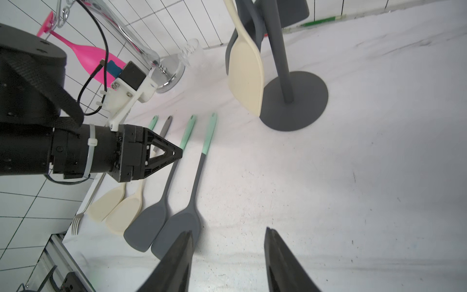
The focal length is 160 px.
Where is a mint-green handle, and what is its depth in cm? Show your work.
Location: (213, 120)
Endpoints: (204, 153), (215, 112)
Size in the image = sqrt((215 - 204)^2 + (153 - 112)^2) = 42 px
Actual size: about 10.8 cm
Depth = focal length * actual size / size in the image = 160 * 10.8 / 42 = 41.1 cm
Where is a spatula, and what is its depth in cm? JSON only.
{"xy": [185, 221], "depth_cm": 33.2}
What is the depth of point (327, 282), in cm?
21.9
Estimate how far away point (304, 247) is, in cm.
24.4
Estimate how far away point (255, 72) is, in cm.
22.3
